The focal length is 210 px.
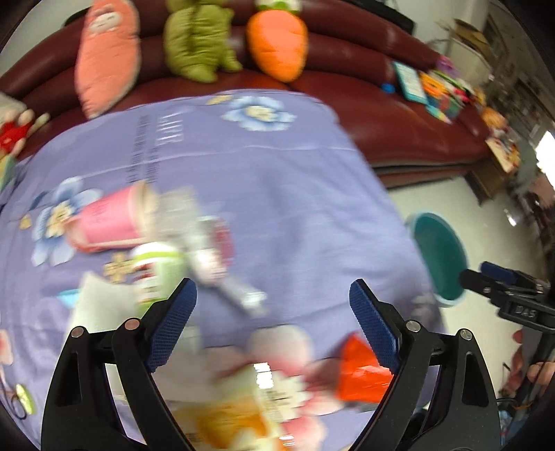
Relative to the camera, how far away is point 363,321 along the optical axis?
0.09 metres

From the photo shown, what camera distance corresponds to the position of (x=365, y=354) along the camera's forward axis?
0.550ft

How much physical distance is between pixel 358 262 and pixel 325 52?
3.321 ft

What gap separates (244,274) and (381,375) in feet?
0.59

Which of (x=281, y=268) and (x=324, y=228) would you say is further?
(x=324, y=228)

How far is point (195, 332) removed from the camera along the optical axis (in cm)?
18.1

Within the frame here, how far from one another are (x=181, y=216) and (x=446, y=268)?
1.986 feet

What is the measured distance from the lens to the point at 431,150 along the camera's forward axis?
26.84 inches

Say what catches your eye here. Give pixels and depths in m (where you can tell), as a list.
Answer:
- orange-red packet (361, 375): 0.148 m
- green-labelled cup (160, 267): 0.163 m
- purple flowered cloth (278, 180): 0.292 m
- teal bin (441, 257): 0.437 m
- dark red sofa (382, 115): 0.627 m
- crumpled clear wrapper (208, 250)

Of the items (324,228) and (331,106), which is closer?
(324,228)

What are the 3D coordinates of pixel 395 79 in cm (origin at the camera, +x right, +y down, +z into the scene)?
(76.5, -89.6, 91.4)

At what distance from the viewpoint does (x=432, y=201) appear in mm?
1081

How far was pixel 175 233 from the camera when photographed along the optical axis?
17.8 cm

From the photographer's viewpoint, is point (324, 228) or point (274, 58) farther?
point (274, 58)

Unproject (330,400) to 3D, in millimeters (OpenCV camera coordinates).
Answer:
(62, 181, 159)

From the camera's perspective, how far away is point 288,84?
27.47 inches

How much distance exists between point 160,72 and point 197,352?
0.89m

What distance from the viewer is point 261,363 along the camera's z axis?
175mm
